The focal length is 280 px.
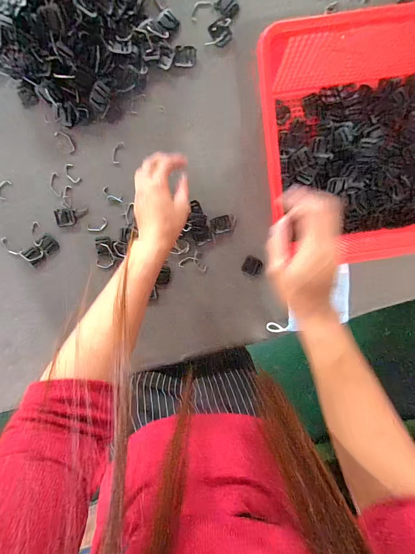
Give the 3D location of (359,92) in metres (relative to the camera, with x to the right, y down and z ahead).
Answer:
(0.248, -0.300, 0.455)

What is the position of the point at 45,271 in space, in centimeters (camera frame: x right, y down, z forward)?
(-29.9, -1.1, 51.6)

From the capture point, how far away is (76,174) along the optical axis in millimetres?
482

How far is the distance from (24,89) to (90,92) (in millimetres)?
105

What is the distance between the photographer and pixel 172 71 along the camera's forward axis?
455mm

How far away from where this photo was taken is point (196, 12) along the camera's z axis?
44.3cm

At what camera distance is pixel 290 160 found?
0.474 metres

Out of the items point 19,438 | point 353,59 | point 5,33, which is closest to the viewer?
point 19,438

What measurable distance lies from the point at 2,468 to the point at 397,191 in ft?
2.014

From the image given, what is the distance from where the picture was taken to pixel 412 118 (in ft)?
1.530

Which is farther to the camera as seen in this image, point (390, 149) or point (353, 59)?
point (353, 59)

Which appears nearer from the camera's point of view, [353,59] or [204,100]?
[204,100]

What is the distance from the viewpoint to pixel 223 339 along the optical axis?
20.82 inches

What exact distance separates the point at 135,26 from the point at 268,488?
0.662 metres

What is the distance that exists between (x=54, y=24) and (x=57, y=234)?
1.013 feet

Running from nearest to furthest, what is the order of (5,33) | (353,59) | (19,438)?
(19,438)
(5,33)
(353,59)

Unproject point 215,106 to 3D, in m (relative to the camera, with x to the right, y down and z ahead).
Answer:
(0.014, -0.283, 0.465)

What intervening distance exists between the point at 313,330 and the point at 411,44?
54.5cm

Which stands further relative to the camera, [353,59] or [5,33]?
[353,59]

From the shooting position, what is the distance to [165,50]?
0.446 meters

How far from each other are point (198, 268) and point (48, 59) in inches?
15.64

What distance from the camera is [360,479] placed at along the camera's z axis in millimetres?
278

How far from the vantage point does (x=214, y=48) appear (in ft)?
1.472
